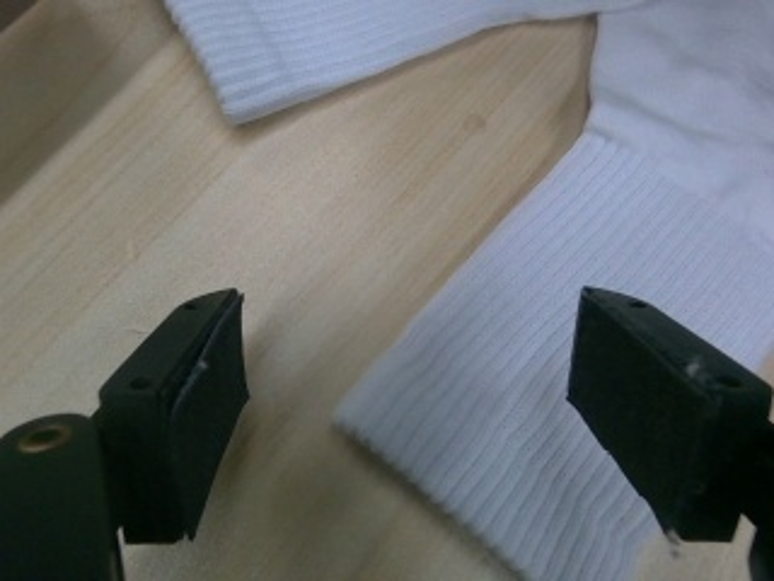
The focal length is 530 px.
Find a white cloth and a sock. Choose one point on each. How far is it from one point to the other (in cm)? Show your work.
White cloth: at (697, 211), depth ≈ 14.6 cm
Sock: at (284, 49), depth ≈ 13.8 cm
Gap in the image plane ≈ 12.2 cm
Depth gap = 14.6 − 13.8 = 0.8 cm
Straight-line distance = √(gap in the image plane² + depth gap²) = √(12.2² + 0.8²) = 12.2 cm
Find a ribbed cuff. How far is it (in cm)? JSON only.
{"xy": [455, 407], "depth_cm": 12.4}
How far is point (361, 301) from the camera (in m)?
0.13
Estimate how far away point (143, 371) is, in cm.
6.9
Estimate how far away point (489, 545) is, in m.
0.12
